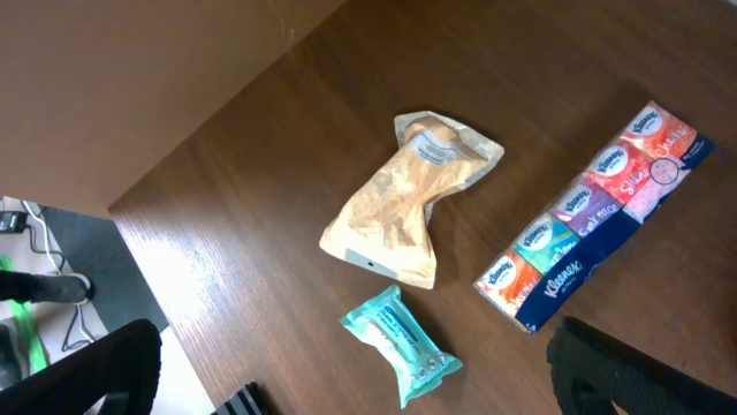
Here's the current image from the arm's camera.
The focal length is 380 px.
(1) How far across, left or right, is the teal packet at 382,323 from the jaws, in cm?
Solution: About 1.5 cm to the right, I think.
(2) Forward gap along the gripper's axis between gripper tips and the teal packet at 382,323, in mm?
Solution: About 240 mm along the axis.
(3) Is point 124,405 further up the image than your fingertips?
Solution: No.
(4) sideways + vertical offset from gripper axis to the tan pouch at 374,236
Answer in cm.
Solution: It's 0.7 cm to the right and 15.2 cm down.
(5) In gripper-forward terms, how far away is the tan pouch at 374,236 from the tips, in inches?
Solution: About 12.2 in, forward only.
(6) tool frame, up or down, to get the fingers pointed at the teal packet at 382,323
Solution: Go down.
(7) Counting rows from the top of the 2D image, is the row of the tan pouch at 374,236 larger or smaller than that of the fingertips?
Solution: The row number is smaller for the tan pouch at 374,236.
